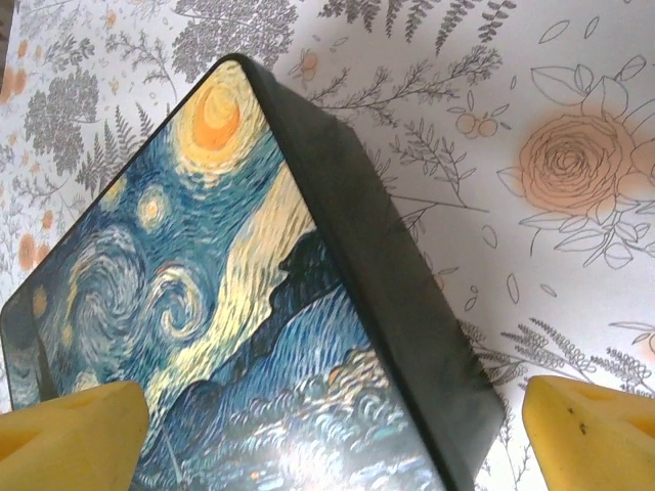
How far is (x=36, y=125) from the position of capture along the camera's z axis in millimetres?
433

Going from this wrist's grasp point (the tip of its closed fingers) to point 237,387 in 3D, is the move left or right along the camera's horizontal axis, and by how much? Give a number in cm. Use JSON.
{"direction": "left", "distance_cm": 3.3}

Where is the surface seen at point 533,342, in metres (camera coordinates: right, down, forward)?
(0.086, 0.041, 0.168)

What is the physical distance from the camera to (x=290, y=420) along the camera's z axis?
4.98 inches

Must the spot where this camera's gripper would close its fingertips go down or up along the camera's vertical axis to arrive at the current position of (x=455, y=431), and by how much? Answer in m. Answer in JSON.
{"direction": "down", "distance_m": 0.020}

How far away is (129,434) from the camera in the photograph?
0.286ft

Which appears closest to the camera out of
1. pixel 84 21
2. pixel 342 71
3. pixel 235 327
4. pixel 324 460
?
pixel 324 460

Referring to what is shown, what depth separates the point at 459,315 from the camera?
0.185m

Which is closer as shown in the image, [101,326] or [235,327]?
[235,327]

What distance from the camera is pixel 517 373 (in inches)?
6.70

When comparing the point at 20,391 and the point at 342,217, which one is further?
the point at 20,391

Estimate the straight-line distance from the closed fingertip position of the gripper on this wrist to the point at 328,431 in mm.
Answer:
33

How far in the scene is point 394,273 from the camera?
14.9 cm

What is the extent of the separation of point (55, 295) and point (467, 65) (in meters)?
0.242

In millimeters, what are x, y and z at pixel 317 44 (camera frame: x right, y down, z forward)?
(-8, -119, 235)

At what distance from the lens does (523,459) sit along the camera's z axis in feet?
0.548

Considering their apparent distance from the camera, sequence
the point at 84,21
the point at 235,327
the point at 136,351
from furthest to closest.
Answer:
the point at 84,21
the point at 136,351
the point at 235,327

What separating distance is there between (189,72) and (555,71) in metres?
0.245

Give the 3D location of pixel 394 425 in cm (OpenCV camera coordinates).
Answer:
(1.7, 4.9, 10.8)

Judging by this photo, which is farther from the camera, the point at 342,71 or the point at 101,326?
the point at 342,71

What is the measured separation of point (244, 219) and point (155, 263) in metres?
0.053

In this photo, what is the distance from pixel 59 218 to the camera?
1.292ft

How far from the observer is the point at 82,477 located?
72 mm

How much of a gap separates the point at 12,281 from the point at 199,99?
431 mm

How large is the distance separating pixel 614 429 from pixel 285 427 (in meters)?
0.092

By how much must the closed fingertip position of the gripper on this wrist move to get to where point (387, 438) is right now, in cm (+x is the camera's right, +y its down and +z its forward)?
(1.4, 1.7, 1.6)

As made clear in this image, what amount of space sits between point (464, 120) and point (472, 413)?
12.8 centimetres
